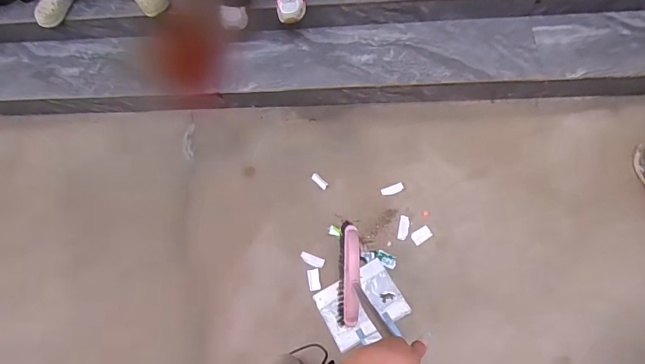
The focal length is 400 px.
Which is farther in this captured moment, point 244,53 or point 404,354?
point 244,53

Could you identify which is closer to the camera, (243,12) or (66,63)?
(243,12)

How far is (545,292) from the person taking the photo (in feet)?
4.106

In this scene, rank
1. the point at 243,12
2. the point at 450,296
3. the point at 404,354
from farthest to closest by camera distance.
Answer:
1. the point at 243,12
2. the point at 450,296
3. the point at 404,354

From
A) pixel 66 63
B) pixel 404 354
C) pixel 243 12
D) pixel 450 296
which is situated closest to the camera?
pixel 404 354

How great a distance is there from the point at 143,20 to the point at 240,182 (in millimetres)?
794

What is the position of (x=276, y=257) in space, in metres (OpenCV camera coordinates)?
(-0.160, 0.258, 1.369)

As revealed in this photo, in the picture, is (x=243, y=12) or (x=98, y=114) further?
(x=98, y=114)

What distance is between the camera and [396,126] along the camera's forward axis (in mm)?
1487

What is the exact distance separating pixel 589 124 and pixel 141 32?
1.763 metres

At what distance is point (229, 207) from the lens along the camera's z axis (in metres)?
1.485

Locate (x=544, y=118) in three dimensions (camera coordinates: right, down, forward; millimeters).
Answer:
(791, -226, 1427)

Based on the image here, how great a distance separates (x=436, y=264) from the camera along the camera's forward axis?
131.0 centimetres

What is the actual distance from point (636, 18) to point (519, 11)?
0.430 m

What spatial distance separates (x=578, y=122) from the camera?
1.426 m

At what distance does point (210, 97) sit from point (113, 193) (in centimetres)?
62.5

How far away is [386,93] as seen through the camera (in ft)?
4.908

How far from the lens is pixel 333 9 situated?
1.518 metres

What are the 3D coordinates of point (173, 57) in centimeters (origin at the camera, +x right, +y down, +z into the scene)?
(-58.9, -49.3, 157.0)

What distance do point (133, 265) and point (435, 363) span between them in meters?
1.195

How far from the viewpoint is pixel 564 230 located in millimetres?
1325

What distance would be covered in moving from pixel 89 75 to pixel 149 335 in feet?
3.439

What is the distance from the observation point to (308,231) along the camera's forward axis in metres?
1.395
